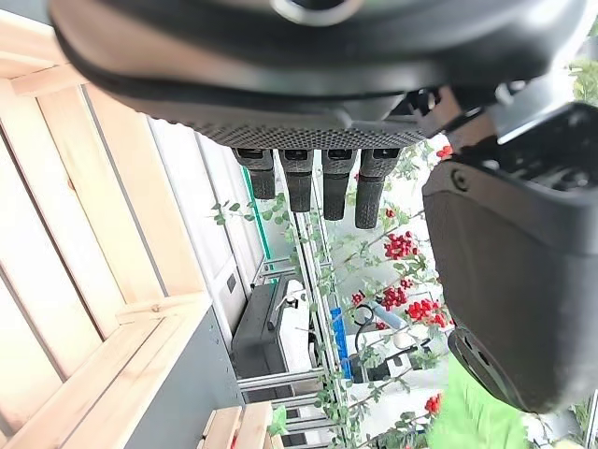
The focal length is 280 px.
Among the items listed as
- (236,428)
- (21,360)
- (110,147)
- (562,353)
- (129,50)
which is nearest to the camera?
(129,50)

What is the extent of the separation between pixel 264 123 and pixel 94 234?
0.458 metres

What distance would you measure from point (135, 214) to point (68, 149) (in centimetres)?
11.4

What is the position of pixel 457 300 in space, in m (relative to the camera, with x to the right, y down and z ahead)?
(0.054, 0.025, 0.109)

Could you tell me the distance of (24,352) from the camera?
28.4cm

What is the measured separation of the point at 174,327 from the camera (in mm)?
379

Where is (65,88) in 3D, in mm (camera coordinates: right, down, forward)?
(-311, -182, 354)

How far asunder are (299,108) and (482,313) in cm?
9.1

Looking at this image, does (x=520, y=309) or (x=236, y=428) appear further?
(x=236, y=428)

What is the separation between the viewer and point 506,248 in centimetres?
7.6

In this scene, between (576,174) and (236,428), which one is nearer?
(576,174)

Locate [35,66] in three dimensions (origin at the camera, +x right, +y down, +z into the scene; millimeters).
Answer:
(-313, -187, 313)

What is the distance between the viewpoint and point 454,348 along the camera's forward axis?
148mm

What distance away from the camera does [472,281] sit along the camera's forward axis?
0.311 ft

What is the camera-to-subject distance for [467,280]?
97mm

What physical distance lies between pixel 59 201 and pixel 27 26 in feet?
0.641

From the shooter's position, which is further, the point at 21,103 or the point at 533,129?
the point at 21,103

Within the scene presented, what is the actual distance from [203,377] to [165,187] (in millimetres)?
435

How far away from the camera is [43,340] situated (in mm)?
305

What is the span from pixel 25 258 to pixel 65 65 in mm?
225

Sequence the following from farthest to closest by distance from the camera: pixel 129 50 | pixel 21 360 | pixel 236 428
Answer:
1. pixel 236 428
2. pixel 21 360
3. pixel 129 50

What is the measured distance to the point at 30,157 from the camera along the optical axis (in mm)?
328

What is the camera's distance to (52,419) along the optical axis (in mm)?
268
